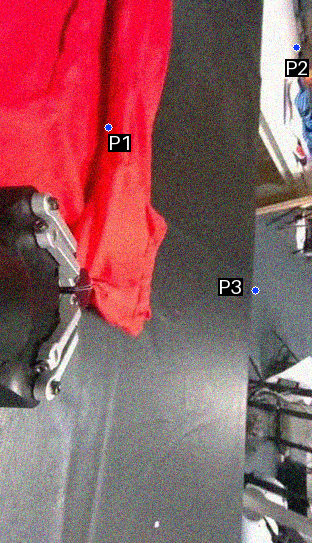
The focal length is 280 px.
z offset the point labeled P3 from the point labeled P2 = 1670mm
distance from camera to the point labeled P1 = 266mm
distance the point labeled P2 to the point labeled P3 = 2068mm
